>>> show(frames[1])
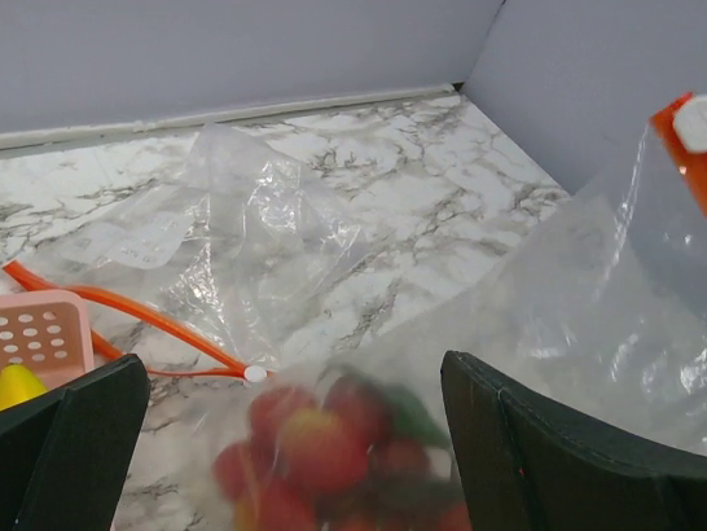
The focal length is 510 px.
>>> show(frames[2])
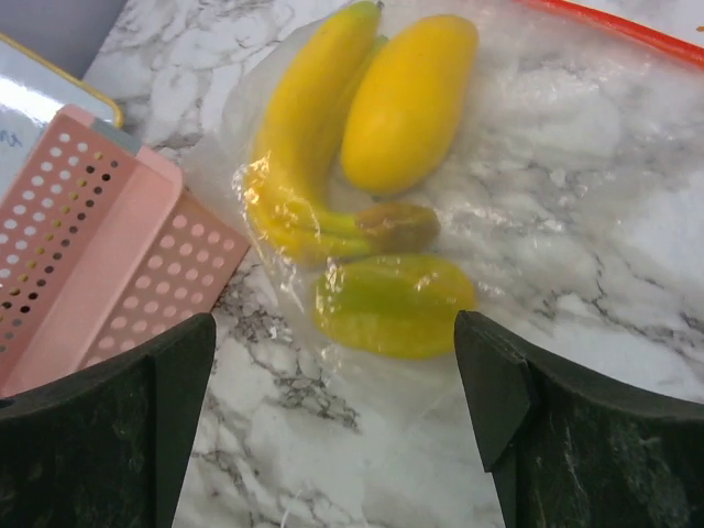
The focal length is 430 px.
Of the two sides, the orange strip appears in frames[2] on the right.
